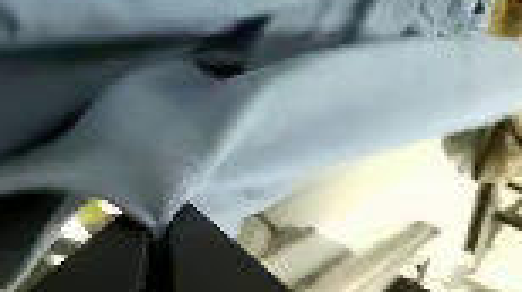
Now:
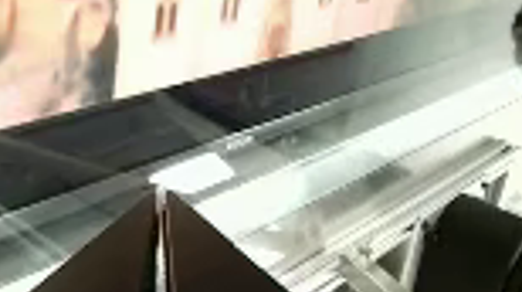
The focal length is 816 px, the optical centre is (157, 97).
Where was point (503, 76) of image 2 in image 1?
[437, 167]
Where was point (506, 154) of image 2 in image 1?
[433, 236]
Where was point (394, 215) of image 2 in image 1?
out of view
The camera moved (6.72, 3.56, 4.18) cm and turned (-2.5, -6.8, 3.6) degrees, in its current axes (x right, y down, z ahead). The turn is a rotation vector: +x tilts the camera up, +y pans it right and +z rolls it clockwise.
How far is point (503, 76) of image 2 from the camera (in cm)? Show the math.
In image 1: (437, 167)
Lens distortion: small
Without the rotation = (437, 167) rotated by (2.5, 6.8, -3.6) degrees = (552, 112)
Shift in x = 552 - 503 = 49 px
Pixels from centre = 552 - 157 = 395 px
Depth = (focal length * move right - pixels from centre * move ahead) / shift = (816 * 6.72 - 395 * 4.18) / 49 = (5483.52 - 1651.1) / 49 = 3832.42 / 49 = 78.2 cm
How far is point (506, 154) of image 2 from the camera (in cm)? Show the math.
In image 1: (433, 236)
Lens distortion: small
Without the rotation = (433, 236) rotated by (2.5, 6.8, -3.6) degrees = (551, 184)
Shift in x = 551 - 506 = 45 px
Pixels from centre = 551 - 157 = 394 px
Depth = (focal length * move right - pixels from centre * move ahead) / shift = (816 * 6.72 - 394 * 4.18) / 45 = (5483.52 - 1646.92) / 45 = 3836.6 / 45 = 85.3 cm
